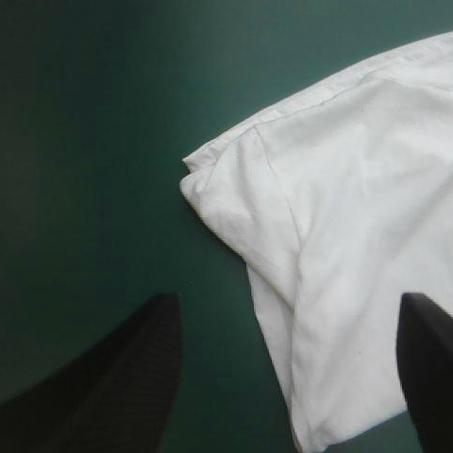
How far the fingers are from the T-shirt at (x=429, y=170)? In metres, please.
The fingertips are 0.331 m from the T-shirt.
